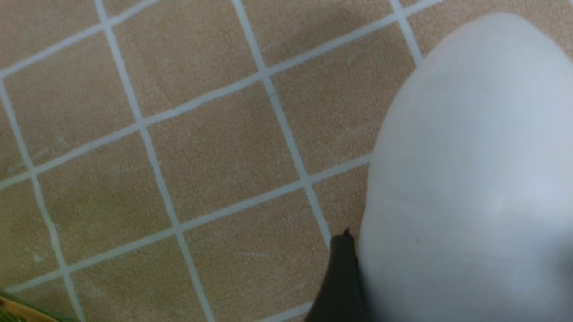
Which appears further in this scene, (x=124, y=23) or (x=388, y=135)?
(x=124, y=23)

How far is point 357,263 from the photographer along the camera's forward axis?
9.5 cm

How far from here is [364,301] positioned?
9.2cm

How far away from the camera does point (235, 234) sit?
0.141m

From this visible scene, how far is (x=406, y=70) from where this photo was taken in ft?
0.433

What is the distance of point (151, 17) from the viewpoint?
14.9 cm

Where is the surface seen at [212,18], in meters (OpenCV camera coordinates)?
(-0.030, -0.054, 0.146)

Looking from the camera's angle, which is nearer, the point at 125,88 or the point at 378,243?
the point at 378,243

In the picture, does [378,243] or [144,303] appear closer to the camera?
[378,243]

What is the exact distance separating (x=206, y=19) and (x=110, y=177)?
0.067 m

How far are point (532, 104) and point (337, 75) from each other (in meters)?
0.067

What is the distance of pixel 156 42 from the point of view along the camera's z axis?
148 millimetres

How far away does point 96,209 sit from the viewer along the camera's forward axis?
149mm

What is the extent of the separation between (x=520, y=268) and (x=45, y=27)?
171 millimetres

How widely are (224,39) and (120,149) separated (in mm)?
54

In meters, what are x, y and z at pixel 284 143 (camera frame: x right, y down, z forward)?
(-0.004, -0.009, 0.140)

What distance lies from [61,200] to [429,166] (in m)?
0.134

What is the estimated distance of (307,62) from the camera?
5.45 inches

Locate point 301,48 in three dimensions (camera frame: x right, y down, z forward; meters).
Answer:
(0.002, -0.041, 0.139)

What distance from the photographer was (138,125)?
0.147 metres

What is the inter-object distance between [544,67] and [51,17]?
0.535 feet
